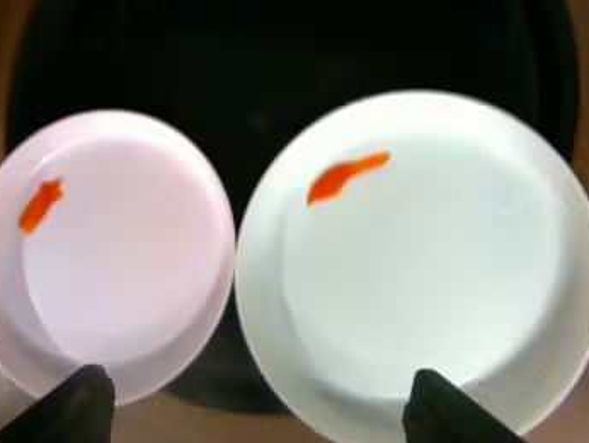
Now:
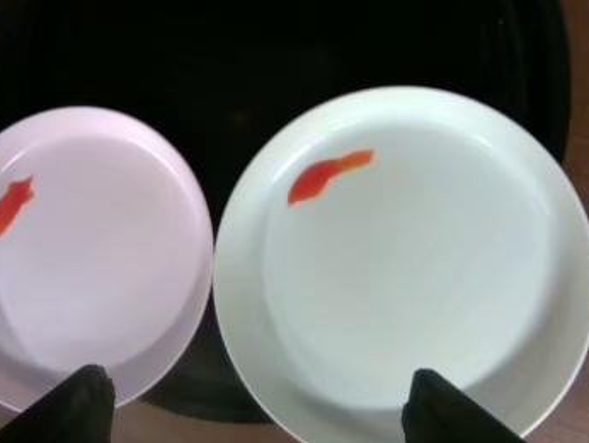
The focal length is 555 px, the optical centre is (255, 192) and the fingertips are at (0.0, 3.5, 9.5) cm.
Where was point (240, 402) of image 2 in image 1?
[258, 394]
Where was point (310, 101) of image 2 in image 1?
[328, 104]
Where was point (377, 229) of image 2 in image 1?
[392, 228]
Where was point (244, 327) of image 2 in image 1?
[264, 323]
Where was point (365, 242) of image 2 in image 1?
[381, 241]
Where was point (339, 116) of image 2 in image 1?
[356, 120]
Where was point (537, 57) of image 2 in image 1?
[547, 62]
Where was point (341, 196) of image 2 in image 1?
[358, 197]
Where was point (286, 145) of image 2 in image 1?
[306, 148]
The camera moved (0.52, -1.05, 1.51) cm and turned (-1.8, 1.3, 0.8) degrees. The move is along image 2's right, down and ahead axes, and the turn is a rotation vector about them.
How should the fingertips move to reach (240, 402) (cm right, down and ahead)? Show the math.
In image 1: (258, 394)
Lens distortion: small
With the camera's turn undone = (258, 394) rotated by (1.8, -1.3, -0.8) degrees = (248, 375)
Parallax in y = 375 - 402 = -27 px
Pixels from centre = 375 - 192 = 183 px
Depth = (focal length * move down - pixels from centre * move ahead) / parallax = (555 * (-1.05) - 183 * 1.51) / (-27) = (-582.75 - 276.33) / (-27) = -859.08 / (-27) = 31.8 cm
Right of the camera = (x - centre x) * depth / focal length = (240 - 255) * 31.8 / 555 = -0.9 cm
Down from the camera = (y - centre y) * depth / focal length = (402 - 192) * 31.8 / 555 = 12.0 cm
From the fingertips = (right, down, depth) - fingertips = (-0.9, 12.0, 31.8) - (0.0, 3.5, 9.5) = (-0.9, 8.5, 22.3) cm
Between the fingers? no
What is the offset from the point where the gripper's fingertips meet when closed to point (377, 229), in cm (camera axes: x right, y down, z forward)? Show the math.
In image 1: (392, 228)
Lens distortion: small
With the camera's turn undone = (392, 228) rotated by (1.8, -1.3, -0.8) degrees = (379, 209)
Parallax in y = 209 - 229 = -20 px
Pixels from centre = 209 - 192 = 17 px
Depth = (focal length * move down - pixels from centre * move ahead) / parallax = (555 * (-1.05) - 17 * 1.51) / (-20) = (-582.75 - 25.67) / (-20) = -608.42 / (-20) = 30.4 cm
Right of the camera = (x - centre x) * depth / focal length = (377 - 255) * 30.4 / 555 = 6.7 cm
Down from the camera = (y - centre y) * depth / focal length = (229 - 192) * 30.4 / 555 = 2.0 cm
From the fingertips = (right, down, depth) - fingertips = (6.7, 2.0, 30.4) - (0.0, 3.5, 9.5) = (6.7, -1.5, 20.9) cm
Between the fingers? no
